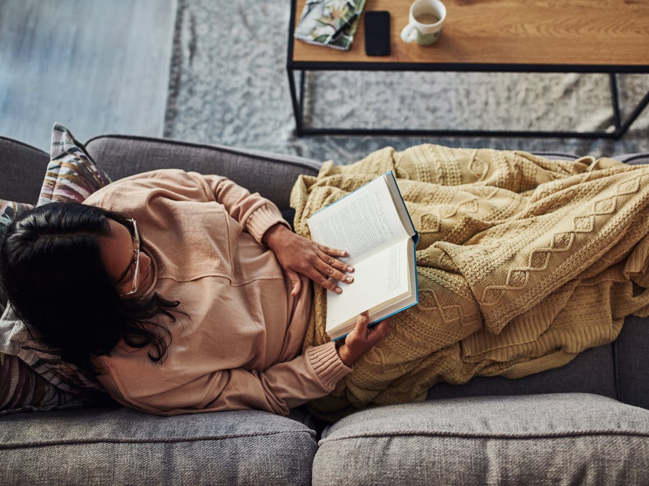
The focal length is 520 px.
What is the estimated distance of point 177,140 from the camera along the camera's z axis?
1.49m

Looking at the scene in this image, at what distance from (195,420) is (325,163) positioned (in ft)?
2.57

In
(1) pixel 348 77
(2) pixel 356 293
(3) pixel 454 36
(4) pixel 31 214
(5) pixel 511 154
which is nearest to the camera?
(4) pixel 31 214

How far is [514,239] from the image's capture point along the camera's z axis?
121 cm

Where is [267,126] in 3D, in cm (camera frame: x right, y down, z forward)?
(-23, -47, 207)

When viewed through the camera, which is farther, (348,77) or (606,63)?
(348,77)

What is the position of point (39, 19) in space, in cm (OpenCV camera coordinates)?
(-128, -100, 232)

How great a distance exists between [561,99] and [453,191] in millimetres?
1044

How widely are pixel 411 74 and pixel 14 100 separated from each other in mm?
1668

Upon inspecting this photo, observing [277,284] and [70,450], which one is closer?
[70,450]

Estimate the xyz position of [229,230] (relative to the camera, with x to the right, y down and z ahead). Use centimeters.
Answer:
(-23, -3, 127)

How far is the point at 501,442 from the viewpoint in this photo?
937mm

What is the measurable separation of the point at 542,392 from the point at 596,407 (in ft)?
0.84

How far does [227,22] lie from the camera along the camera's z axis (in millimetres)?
2227

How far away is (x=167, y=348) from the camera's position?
1.08m

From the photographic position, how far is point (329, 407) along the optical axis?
1330 mm

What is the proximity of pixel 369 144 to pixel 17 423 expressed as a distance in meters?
1.48

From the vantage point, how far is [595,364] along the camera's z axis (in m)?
1.27

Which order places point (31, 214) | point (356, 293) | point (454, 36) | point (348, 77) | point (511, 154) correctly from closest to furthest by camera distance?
point (31, 214), point (356, 293), point (511, 154), point (454, 36), point (348, 77)

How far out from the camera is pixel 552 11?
1654mm

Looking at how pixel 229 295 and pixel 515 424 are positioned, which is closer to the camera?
pixel 515 424

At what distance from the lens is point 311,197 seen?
137cm

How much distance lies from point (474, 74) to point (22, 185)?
1.69 m
